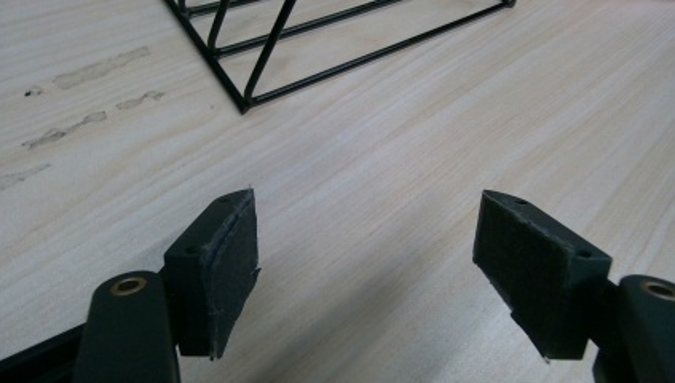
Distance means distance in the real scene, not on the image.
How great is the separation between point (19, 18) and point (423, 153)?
0.190 m

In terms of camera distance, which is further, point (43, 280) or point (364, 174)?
point (364, 174)

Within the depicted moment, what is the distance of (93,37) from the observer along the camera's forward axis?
155mm

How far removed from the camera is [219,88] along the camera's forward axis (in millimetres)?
154

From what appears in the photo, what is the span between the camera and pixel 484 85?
0.186m

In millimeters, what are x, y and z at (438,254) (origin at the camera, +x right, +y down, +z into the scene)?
(40, 25, 136)

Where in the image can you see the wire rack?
[318,48]

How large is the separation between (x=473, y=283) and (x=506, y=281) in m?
0.050

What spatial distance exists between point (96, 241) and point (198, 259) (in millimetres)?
77

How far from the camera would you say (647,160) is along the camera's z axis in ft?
0.597

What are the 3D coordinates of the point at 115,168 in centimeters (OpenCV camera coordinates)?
(-8.3, -0.9, 12.9)

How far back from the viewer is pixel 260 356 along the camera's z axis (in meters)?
0.110

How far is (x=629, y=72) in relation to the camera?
0.216 metres

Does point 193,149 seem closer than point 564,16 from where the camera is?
Yes

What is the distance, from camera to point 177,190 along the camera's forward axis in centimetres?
12.9

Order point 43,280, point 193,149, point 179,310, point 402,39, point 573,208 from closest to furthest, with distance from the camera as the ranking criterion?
point 179,310 < point 43,280 < point 193,149 < point 573,208 < point 402,39

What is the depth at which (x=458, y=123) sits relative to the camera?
0.170 metres
